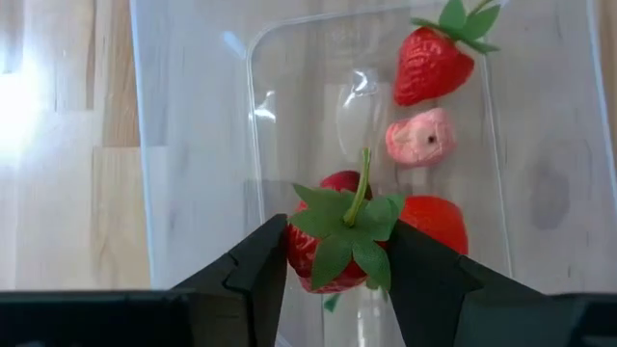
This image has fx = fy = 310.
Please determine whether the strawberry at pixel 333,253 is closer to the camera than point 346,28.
yes
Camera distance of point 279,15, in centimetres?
Close to 16 cm.
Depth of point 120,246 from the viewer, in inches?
It's 7 in away.
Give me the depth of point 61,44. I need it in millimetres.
Point 61,44 sits about 177 mm away.
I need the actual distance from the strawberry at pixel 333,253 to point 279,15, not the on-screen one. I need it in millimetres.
131 mm
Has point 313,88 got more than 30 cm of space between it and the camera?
no
